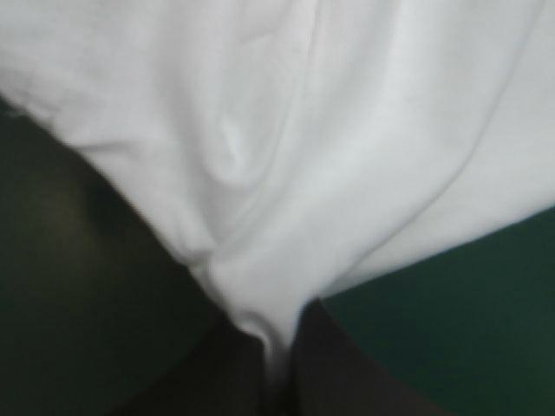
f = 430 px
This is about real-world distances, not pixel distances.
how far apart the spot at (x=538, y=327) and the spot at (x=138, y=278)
13.9 centimetres

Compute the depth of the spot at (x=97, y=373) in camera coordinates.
14.1 centimetres

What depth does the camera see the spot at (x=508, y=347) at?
15.5 centimetres

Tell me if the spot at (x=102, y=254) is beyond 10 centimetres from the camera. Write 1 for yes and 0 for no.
1

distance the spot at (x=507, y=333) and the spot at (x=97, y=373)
14.1 centimetres

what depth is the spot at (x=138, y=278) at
13.5 centimetres

